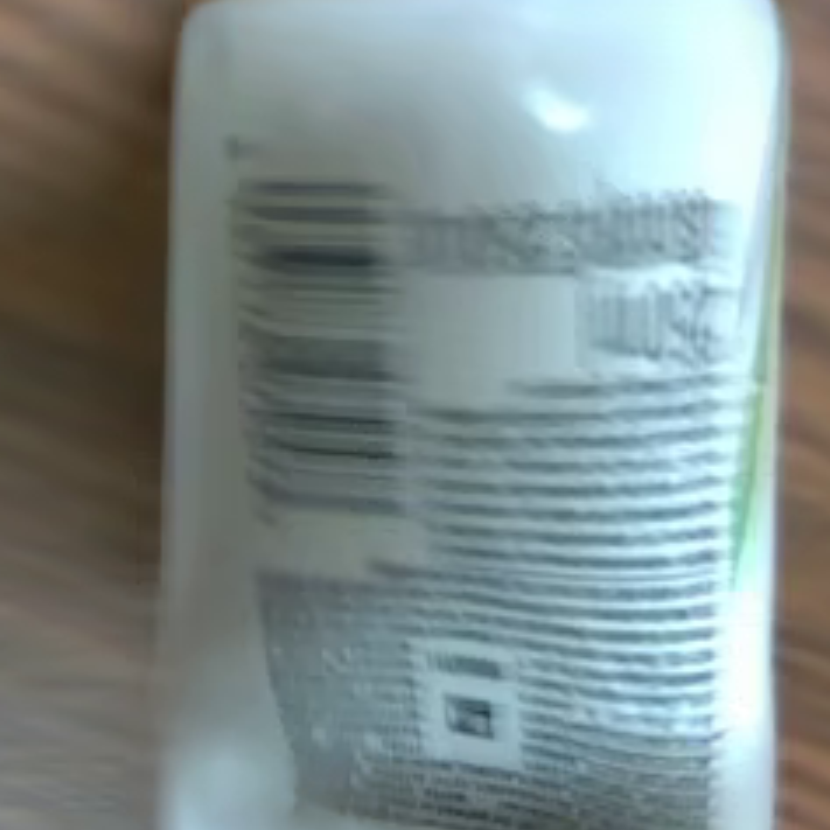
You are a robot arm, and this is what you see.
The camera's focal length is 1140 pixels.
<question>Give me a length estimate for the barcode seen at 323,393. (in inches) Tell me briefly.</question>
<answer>End to end, the barcode seen at 323,393 spans about 1.1 inches.</answer>
